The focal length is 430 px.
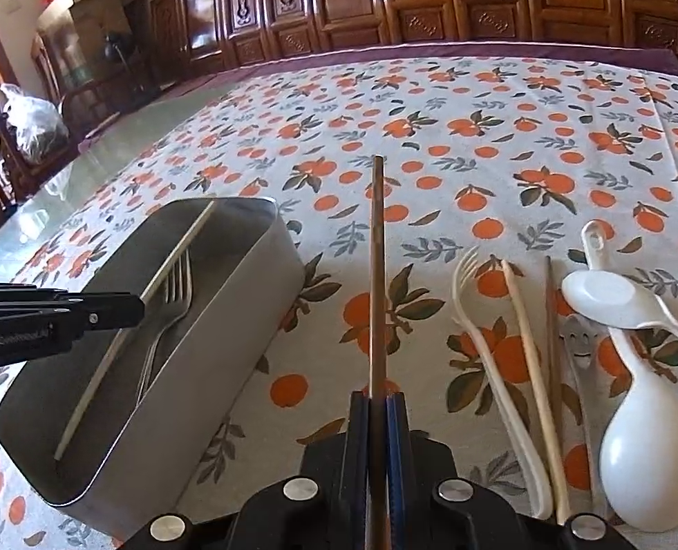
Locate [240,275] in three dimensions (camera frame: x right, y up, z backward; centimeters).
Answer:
(-5.0, 0.0, -21.2)

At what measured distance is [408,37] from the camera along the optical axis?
46.36 inches

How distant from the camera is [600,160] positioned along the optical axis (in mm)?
295

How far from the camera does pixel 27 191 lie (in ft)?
4.40

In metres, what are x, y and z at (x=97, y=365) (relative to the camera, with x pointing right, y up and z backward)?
(-0.168, -0.059, -0.255)

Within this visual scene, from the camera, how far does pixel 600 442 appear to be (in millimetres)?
147

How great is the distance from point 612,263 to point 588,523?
0.667ft

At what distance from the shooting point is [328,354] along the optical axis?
0.23 metres

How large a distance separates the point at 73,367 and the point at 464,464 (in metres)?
0.24

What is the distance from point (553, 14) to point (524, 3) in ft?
0.29

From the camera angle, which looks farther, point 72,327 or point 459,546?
point 72,327

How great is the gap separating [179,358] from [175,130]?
23.57 inches

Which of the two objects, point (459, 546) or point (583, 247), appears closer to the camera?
point (459, 546)

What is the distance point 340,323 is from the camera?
0.24 m

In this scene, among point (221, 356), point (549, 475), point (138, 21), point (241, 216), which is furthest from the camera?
point (138, 21)

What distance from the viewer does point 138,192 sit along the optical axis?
19.34 inches

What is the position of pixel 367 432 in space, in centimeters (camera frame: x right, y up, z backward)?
(0.7, -3.8, -9.8)

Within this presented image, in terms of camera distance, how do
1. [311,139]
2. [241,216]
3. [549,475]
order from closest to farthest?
1. [549,475]
2. [241,216]
3. [311,139]

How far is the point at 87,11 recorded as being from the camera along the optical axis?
4.699ft

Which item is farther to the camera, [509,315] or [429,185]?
[429,185]

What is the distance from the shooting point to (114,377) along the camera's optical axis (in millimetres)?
257

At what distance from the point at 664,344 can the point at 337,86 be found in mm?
545

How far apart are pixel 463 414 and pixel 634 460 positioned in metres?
0.08
